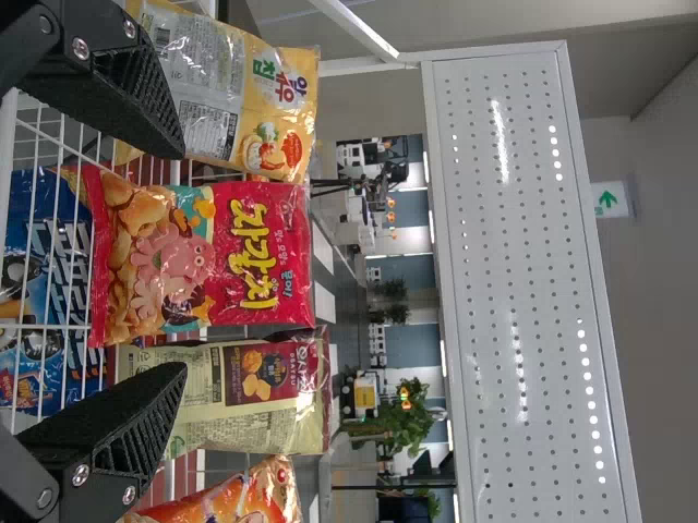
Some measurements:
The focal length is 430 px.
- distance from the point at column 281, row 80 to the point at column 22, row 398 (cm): 45.4
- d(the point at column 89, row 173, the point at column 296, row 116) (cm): 24.2
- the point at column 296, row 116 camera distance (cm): 53.7
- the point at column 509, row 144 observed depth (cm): 52.3
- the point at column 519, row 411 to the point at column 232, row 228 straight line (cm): 37.7
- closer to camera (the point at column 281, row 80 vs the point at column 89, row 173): point at column 89, row 173
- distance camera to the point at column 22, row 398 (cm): 44.6
